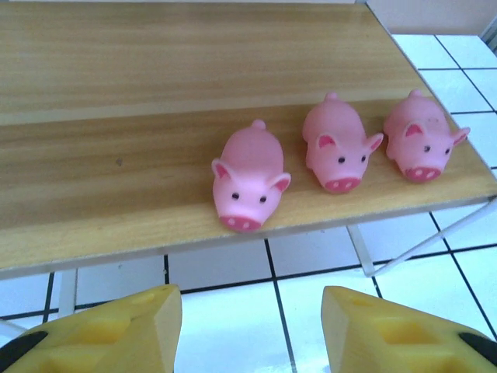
In the tool frame, the up-or-down offset from the tool line to the pink pig at (251, 182) is 1.9 cm up.
